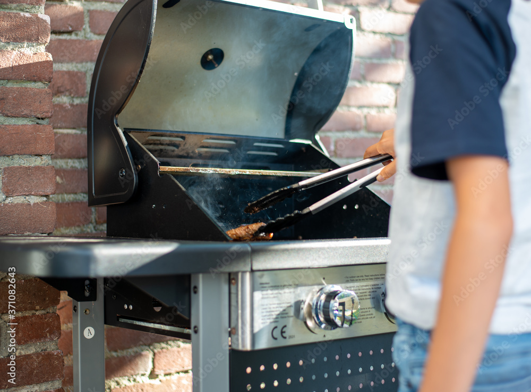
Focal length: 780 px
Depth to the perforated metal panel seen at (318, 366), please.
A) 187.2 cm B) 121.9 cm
B)
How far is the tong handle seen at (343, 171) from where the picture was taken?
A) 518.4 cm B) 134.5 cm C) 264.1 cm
B)
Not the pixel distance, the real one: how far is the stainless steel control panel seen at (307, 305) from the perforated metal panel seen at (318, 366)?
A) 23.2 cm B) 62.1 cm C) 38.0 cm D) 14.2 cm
D)
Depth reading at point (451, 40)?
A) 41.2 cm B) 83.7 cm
B)
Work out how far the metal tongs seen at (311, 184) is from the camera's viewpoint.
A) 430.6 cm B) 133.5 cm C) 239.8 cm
B)
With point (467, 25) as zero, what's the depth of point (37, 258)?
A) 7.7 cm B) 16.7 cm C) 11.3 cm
B)
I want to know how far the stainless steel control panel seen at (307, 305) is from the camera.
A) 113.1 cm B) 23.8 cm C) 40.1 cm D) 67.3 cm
A)
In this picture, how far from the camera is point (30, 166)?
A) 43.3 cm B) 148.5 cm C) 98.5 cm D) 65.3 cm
B)
